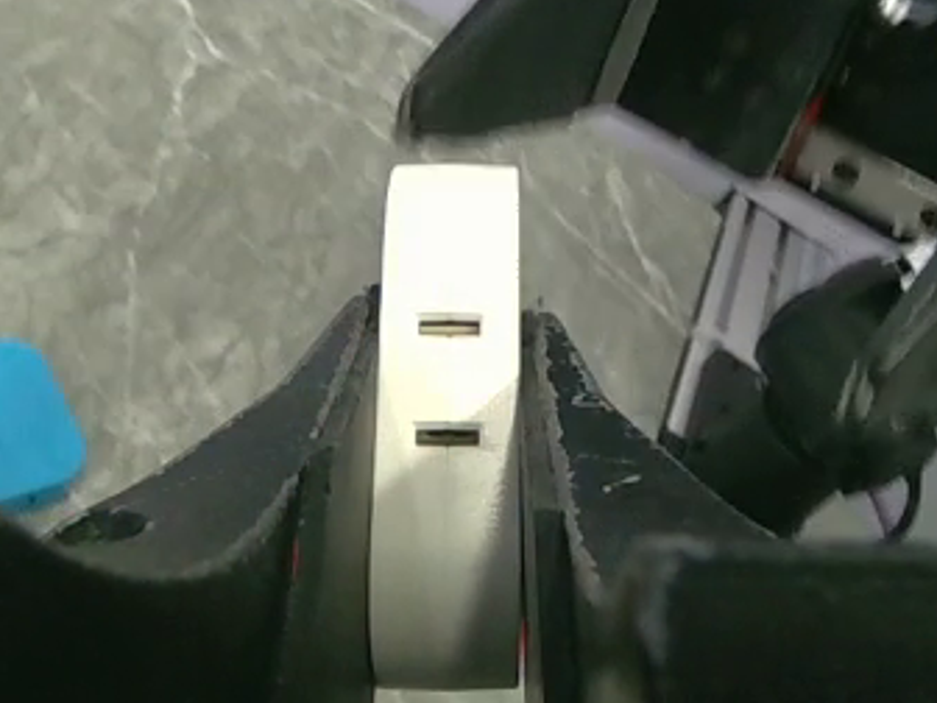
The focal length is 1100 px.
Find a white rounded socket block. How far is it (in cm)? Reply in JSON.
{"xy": [458, 269], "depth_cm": 13.0}
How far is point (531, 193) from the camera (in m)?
0.681
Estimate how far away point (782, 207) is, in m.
0.810
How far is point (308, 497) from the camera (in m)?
0.084
